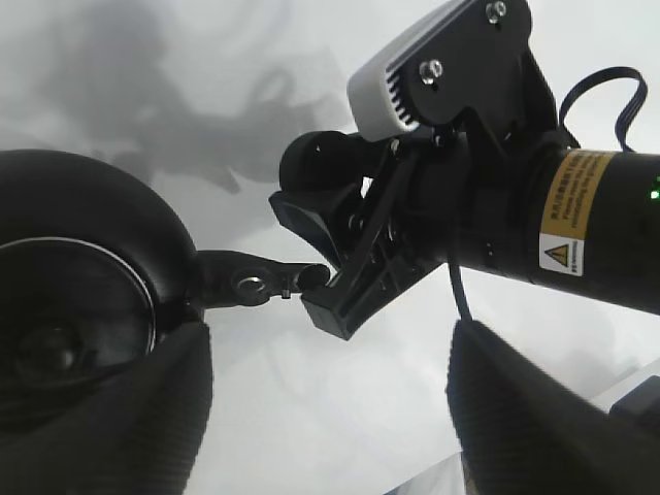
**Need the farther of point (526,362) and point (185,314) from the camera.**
Between point (526,362) and point (185,314), the one lying at greater depth is point (185,314).

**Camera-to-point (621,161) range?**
The range from the camera to point (621,161) is 16.6 cm.

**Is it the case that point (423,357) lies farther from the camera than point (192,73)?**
yes

